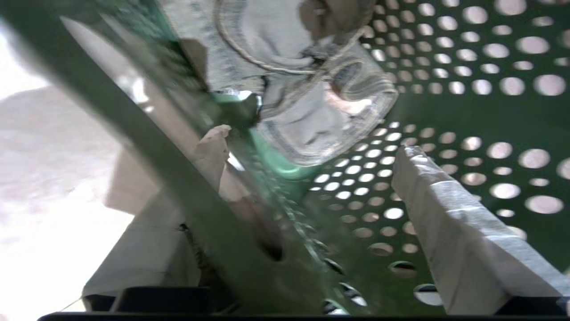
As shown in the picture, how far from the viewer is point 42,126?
0.361 meters

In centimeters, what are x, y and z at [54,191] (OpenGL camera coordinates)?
(-29.8, -3.7, -37.2)

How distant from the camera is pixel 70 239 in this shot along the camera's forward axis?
0.384m

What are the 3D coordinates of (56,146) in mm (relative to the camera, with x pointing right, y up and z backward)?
(-293, 21, -369)

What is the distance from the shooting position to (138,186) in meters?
0.409

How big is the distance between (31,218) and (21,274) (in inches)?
2.87

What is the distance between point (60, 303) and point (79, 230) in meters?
0.102

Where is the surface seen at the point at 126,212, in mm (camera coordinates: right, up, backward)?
(-224, -69, -407)

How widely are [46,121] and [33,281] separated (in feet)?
0.680

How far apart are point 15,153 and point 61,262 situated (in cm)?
15.1

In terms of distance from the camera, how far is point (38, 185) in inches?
14.39

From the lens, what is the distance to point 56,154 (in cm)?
36.9

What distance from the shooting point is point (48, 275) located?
1.243ft

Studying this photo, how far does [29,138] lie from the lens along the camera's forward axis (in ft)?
1.172

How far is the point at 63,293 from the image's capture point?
0.387 metres

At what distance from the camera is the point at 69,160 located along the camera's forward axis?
37.5 centimetres
